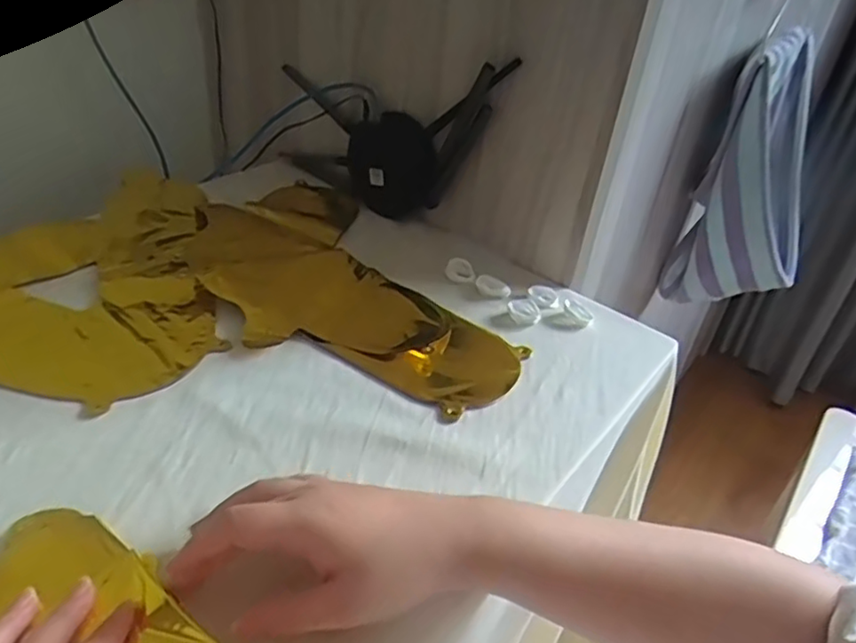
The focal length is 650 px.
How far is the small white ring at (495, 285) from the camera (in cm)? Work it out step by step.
Edges: (474, 280), (510, 294)
True span ≈ 3.8 cm
Apparent span = √((510 − 474)² + (294 − 280)²) = 39 px
Depth = focal length × true span / apparent span = 650 × 3.8 / 39 = 63.3 cm
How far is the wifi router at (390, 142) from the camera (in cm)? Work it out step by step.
Edges: (282, 69), (521, 62)
True span ≈ 27.1 cm
Apparent span = √((521 − 282)² + (69 − 62)²) = 239 px
Depth = focal length × true span / apparent span = 650 × 27.1 / 239 = 73.7 cm
